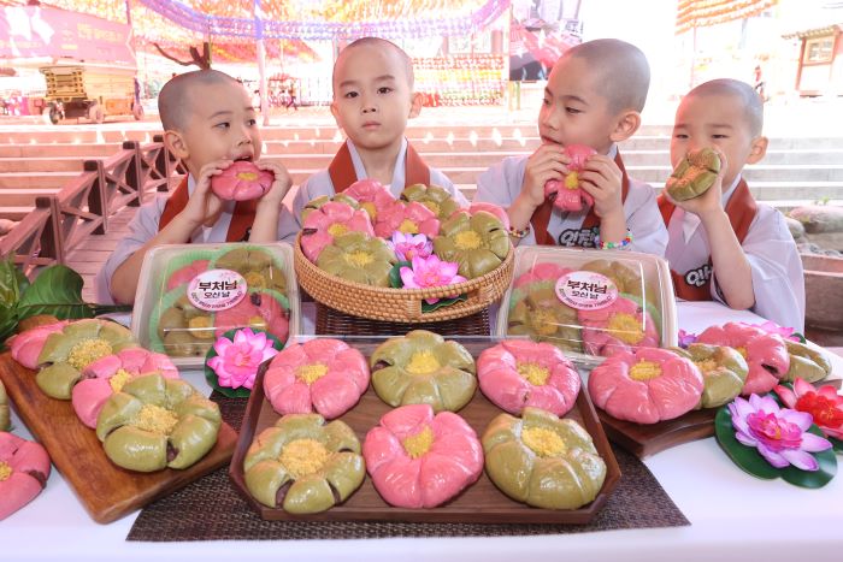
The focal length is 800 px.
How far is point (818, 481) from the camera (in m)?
0.775
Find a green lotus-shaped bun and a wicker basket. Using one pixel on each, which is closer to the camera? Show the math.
Green lotus-shaped bun: at (157, 425), depth ≈ 77.9 cm
Wicker basket: at (401, 296), depth ≈ 88.9 cm
Comparison: 77.9 < 88.9
Answer: green lotus-shaped bun
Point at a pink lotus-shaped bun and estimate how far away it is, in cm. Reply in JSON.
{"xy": [422, 456], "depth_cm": 73.6}
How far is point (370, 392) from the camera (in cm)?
86.0
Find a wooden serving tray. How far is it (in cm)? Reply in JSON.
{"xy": [457, 508], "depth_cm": 71.1}
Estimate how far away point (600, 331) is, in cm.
98.3
